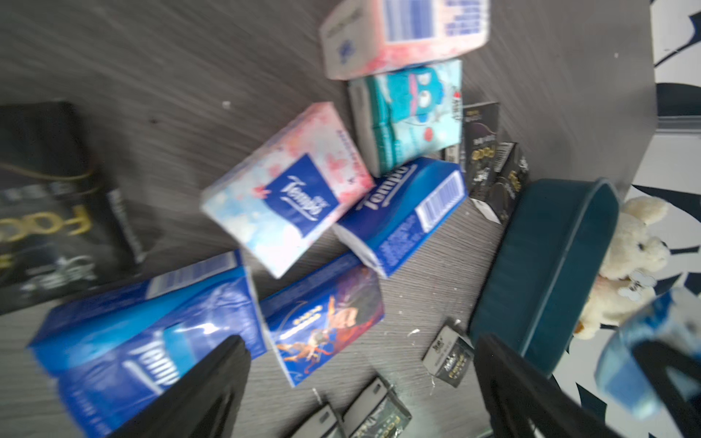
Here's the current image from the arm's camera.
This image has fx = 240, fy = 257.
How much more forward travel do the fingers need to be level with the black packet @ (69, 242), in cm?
1
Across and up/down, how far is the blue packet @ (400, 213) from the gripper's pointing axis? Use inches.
1 right, then 1 up
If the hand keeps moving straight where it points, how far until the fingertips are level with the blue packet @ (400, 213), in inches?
2
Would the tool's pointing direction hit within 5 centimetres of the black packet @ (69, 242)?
No
